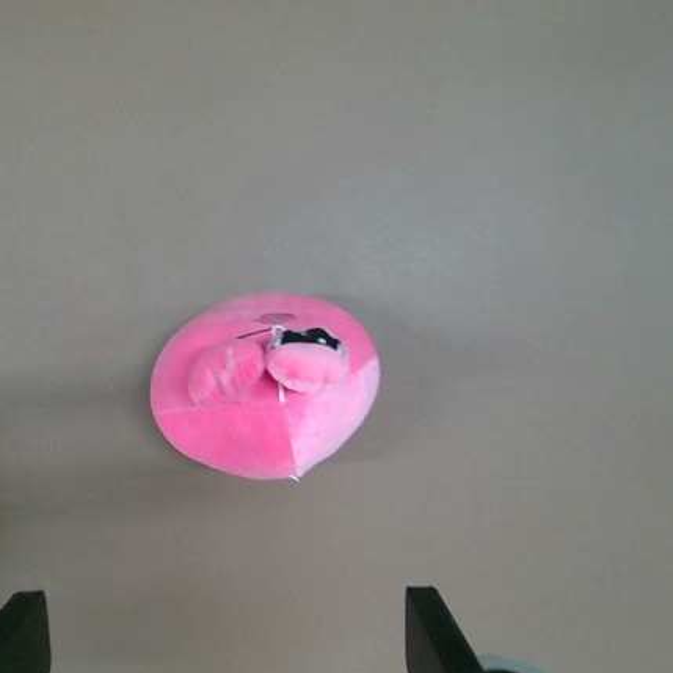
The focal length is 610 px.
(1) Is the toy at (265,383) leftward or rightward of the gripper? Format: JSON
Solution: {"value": "right"}
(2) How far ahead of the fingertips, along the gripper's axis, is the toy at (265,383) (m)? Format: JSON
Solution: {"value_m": 0.258}
